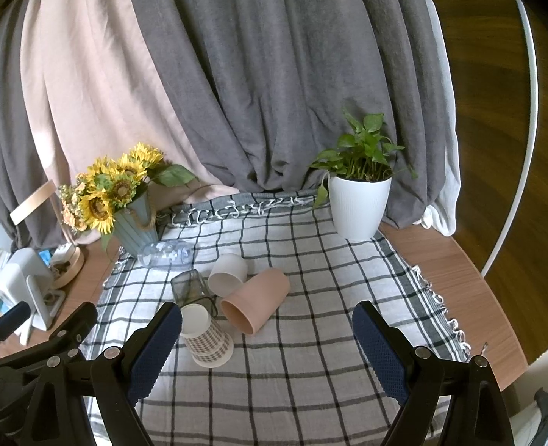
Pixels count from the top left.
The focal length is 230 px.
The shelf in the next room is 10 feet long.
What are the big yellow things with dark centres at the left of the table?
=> Sunflowers
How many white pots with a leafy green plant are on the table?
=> One
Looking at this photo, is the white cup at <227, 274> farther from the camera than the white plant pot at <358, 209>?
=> nope
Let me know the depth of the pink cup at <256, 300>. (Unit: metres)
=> 0.334
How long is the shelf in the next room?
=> The shelf in the next room is 10 feet long.
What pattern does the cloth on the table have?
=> Dark checks on a pale background
